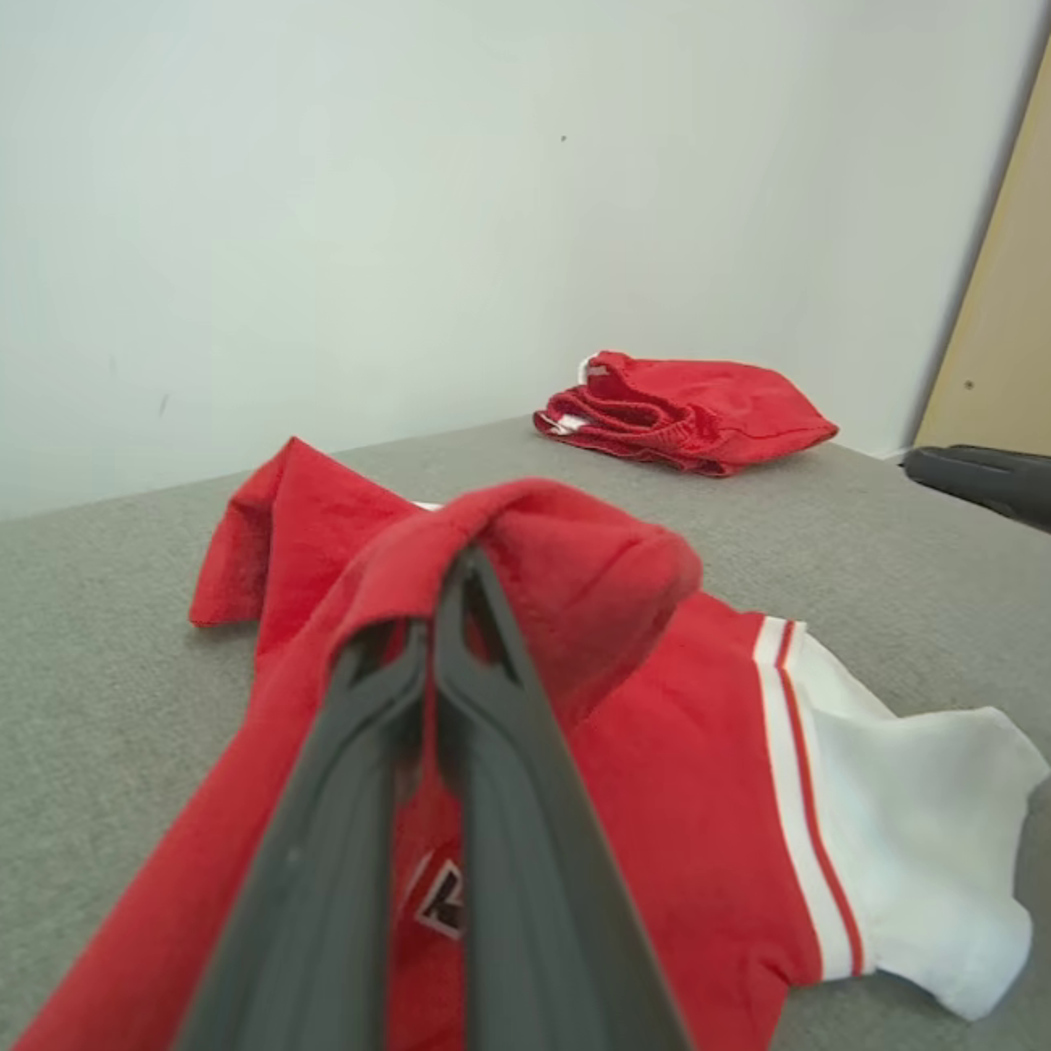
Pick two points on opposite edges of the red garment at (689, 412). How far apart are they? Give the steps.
Physical size ≈ 17.1 cm
Opposite edges: (565, 390), (827, 438)
Size in the image = √((827 - 565)² + (438 - 390)²) = 266 px
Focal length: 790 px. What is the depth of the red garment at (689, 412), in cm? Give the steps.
Distance from the camera = focal length · physical size / size in the image = 790 · 17.1 / 266 = 50.8 cm
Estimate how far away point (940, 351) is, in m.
1.21
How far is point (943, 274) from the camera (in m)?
1.14
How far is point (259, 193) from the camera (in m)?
0.55
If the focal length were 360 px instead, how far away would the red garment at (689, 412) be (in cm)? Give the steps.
Distance from the camera = focal length · physical size / size in the image = 360 · 17.1 / 266 = 23.1 cm
